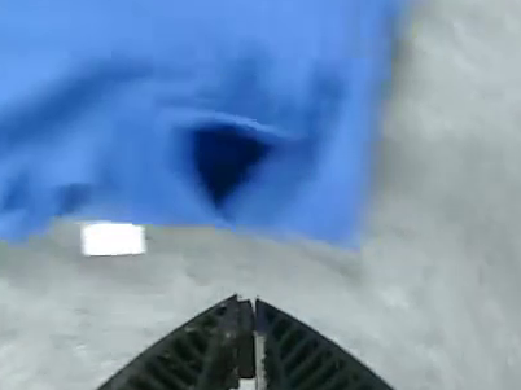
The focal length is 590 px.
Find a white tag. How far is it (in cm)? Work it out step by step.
Location: (104, 239)
Opposite edges: (82, 239), (144, 239)
Span in pixels = 144 - 82 = 62 px
Real span ≈ 2.1 cm
Distance from the camera = focal length * real span / span in pixels = 590 * 2.1 / 62 = 20.0 cm
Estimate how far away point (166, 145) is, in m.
0.204
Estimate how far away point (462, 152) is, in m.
0.223
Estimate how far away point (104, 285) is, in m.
0.215
